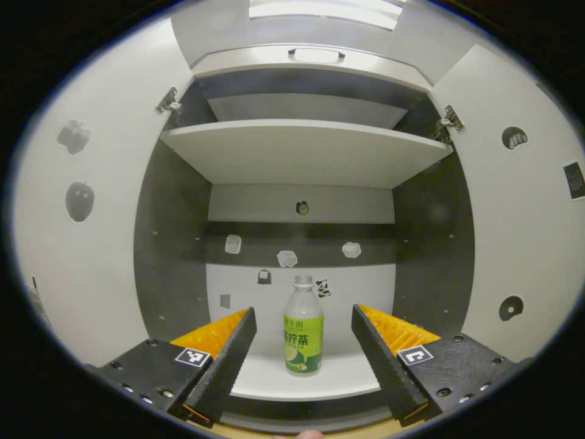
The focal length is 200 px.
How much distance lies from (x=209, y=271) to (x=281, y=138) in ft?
1.184

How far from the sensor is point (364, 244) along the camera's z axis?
0.435m

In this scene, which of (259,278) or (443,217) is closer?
(443,217)

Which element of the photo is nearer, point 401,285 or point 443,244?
point 443,244

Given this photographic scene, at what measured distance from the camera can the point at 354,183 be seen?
0.445 metres

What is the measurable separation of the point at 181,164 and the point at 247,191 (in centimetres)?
18.4

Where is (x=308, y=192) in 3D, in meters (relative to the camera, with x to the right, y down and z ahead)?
(0.038, -0.072, 0.459)

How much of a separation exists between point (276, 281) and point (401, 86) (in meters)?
0.548

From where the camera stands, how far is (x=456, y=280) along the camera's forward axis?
21.6 centimetres

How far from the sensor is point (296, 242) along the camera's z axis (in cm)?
43.4

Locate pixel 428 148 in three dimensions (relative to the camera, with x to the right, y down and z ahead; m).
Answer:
(0.224, -0.138, 0.248)

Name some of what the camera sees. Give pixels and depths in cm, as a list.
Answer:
- white cabinet [307,152]: 30.9 cm

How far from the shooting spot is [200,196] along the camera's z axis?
0.401 meters

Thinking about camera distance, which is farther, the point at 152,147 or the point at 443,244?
the point at 443,244

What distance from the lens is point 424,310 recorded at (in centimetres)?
28.2

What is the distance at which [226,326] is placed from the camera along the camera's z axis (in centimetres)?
11.4

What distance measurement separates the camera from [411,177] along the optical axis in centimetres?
37.7

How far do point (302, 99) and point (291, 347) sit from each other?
509 mm
